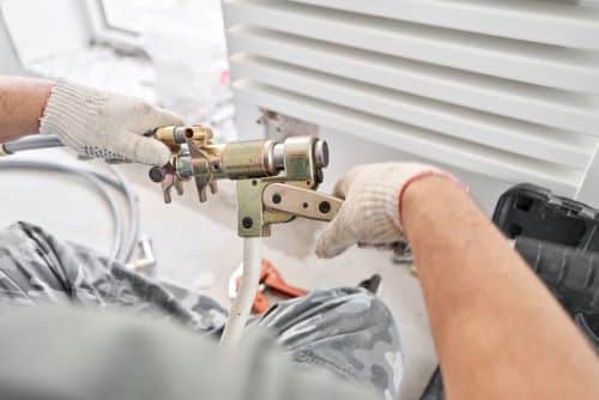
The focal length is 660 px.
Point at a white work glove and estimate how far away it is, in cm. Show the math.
Pixel: (106, 125)
Endpoints: (46, 108), (168, 149)
Size in pixels = sqrt((168 - 46)**2 + (149 - 108)**2) = 129 px
Real size ~ 16.2 cm
Distance from the camera = focal length * real size / size in pixels = 660 * 16.2 / 129 = 82.9 cm
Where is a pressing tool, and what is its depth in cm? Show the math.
Pixel: (254, 175)
Endpoints: (146, 134), (340, 201)
Size in pixels = sqrt((340 - 146)**2 + (201 - 134)**2) = 205 px
Real size ~ 23.5 cm
Distance from the camera = focal length * real size / size in pixels = 660 * 23.5 / 205 = 75.7 cm
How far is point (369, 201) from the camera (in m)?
0.73
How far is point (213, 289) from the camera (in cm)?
121.4
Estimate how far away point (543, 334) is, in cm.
53.8
